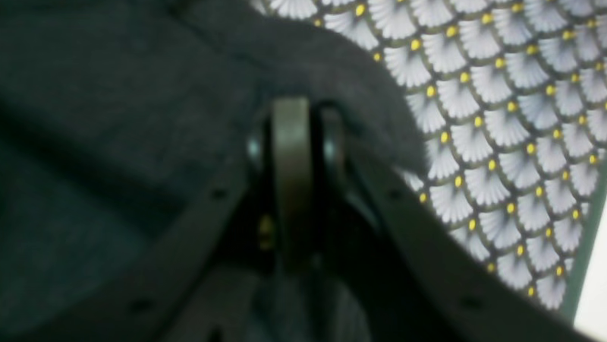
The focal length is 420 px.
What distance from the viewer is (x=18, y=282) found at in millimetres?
168

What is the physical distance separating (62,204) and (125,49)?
70mm

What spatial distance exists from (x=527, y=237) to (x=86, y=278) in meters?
0.248

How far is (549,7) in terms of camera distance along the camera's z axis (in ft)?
0.838

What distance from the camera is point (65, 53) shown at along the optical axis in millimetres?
172

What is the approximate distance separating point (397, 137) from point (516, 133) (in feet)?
0.274

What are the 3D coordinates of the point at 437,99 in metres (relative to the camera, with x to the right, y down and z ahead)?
(0.077, -0.041, 0.237)

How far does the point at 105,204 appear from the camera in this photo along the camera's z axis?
6.99 inches

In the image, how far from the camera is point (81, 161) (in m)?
0.171

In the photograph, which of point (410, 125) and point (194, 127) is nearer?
point (194, 127)

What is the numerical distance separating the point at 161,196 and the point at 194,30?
0.248 ft

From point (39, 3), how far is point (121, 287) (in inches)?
6.66

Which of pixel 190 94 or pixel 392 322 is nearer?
pixel 392 322

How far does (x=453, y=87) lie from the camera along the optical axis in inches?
9.43

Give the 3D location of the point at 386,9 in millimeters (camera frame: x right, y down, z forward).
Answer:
(45, -88, 224)

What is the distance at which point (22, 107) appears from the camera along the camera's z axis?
0.163m

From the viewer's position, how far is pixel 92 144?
16.9 cm

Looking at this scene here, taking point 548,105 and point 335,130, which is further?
point 548,105

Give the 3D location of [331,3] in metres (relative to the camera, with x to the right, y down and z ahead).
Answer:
(0.015, -0.088, 0.215)

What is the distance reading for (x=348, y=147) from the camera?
0.098 metres

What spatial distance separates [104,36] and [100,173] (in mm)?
59

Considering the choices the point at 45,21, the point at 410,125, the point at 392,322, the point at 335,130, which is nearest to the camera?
the point at 392,322

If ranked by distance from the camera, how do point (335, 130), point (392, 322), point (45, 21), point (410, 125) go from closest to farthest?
point (392, 322) < point (335, 130) < point (45, 21) < point (410, 125)
